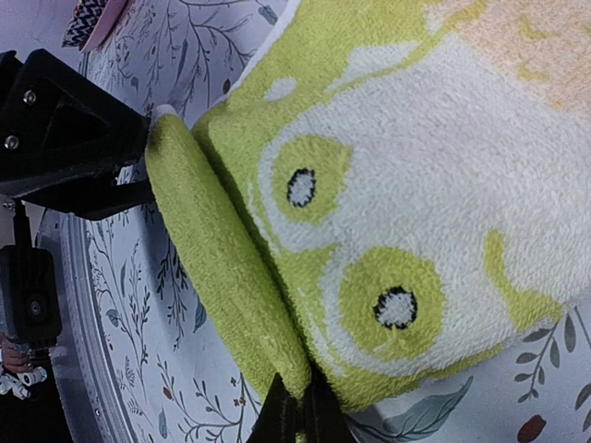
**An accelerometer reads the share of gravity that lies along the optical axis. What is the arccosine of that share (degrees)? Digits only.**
38

